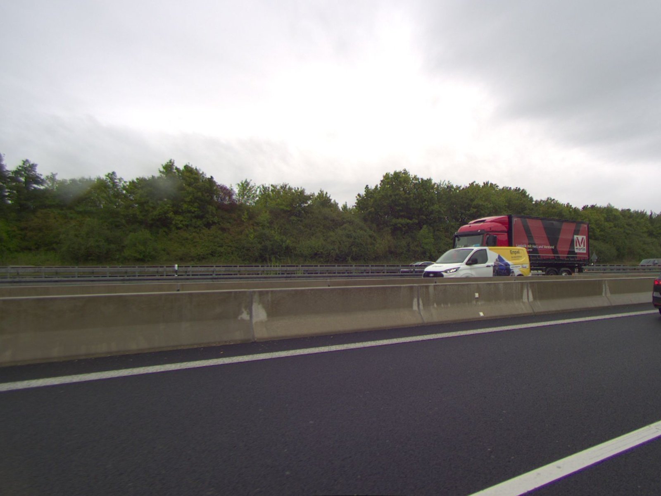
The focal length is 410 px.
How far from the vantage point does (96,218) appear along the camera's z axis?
44.5 metres

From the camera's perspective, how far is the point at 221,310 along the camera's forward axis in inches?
263

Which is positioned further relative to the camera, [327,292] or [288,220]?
[288,220]

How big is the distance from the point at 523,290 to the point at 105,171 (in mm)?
48952

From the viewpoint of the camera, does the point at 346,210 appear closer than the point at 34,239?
No

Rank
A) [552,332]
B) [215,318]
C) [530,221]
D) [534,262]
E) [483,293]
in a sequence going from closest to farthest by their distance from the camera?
[215,318], [552,332], [483,293], [534,262], [530,221]

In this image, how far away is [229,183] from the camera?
181 feet

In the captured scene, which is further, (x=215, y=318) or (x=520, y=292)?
(x=520, y=292)

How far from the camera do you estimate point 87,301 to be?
5.88 meters

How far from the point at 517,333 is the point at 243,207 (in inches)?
1799

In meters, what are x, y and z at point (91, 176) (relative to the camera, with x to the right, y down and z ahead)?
(-28.45, -8.22, 50.96)

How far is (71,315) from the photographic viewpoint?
5779 millimetres

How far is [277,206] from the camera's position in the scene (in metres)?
54.2

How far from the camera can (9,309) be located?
18.1 ft

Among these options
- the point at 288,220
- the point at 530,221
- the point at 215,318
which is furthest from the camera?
the point at 288,220

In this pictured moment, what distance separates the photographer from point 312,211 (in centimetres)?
5676

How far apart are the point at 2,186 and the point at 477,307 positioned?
166 ft

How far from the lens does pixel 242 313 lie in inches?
267

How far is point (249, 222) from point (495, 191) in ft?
140

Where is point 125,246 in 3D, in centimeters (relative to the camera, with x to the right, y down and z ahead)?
(-2128, -10, 4422)

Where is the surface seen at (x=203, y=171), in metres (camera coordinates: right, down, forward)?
(-15.60, -9.08, 51.61)

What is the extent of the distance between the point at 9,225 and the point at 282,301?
47419 millimetres

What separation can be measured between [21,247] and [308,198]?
107 ft
